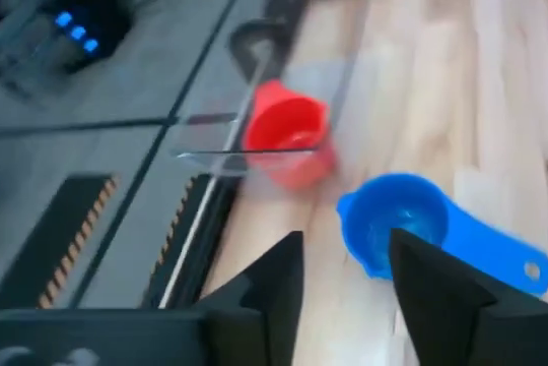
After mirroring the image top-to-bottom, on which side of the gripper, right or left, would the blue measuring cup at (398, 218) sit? Right.
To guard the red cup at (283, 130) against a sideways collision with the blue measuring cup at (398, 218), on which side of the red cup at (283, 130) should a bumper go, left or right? Right.
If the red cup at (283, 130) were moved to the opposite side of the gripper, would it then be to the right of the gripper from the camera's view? Yes.
